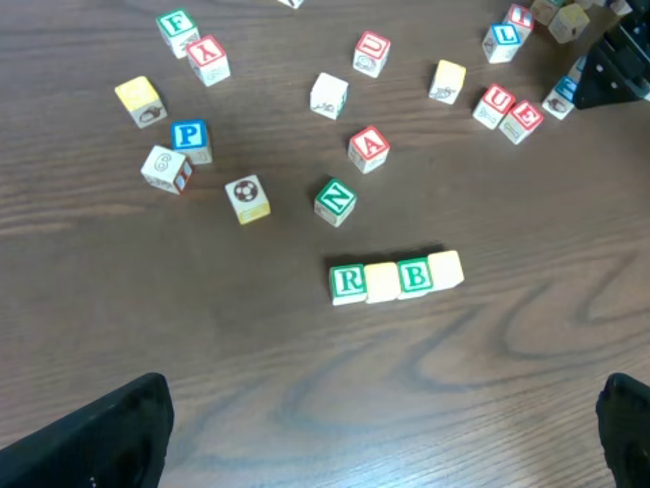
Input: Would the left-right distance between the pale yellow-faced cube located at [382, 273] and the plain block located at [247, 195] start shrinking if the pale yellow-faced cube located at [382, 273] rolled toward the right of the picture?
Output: No.
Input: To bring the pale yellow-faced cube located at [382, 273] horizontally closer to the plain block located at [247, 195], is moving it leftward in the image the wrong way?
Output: No.
